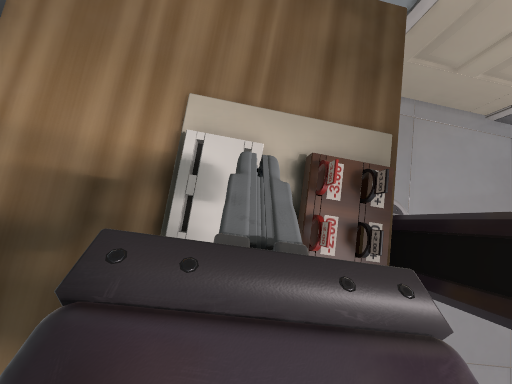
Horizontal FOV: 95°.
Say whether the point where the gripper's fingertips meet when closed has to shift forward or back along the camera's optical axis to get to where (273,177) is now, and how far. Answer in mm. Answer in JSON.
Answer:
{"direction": "back", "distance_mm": 30}

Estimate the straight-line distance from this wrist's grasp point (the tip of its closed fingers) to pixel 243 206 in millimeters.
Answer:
58

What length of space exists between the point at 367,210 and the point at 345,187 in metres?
0.04

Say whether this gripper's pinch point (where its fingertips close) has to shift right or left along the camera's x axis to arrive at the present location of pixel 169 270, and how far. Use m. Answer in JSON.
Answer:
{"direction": "left", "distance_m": 0.021}

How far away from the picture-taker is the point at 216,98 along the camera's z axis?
0.911ft

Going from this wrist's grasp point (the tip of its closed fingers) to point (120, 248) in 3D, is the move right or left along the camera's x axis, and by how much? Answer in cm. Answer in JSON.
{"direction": "left", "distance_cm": 3.4}

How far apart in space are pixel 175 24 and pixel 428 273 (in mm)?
821

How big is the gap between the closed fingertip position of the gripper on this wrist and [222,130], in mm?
139

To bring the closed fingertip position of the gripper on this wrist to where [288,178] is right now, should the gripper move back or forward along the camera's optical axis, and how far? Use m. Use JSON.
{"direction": "forward", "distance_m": 0.123}

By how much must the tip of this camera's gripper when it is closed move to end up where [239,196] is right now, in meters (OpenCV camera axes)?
(-0.007, 0.015, -0.049)

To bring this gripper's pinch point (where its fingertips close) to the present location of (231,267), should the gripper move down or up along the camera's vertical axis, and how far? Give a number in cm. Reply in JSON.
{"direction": "down", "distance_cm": 3.3}

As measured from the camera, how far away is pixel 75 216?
9.86 inches

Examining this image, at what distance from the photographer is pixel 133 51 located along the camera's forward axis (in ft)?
0.92

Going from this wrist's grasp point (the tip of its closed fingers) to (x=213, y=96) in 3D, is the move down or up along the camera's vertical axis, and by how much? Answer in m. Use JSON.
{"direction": "up", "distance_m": 0.104}

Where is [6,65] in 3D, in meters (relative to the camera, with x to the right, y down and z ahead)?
(-0.279, -0.141, 0.260)

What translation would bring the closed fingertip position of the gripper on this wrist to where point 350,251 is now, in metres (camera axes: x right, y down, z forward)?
(0.103, 0.077, 0.100)

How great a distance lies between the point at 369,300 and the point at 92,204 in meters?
0.28

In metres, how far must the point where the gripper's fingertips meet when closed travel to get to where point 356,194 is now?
0.16

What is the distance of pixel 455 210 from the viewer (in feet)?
4.02

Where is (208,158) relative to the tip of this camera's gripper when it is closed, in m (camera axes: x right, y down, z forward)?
(-0.050, -0.023, 0.095)
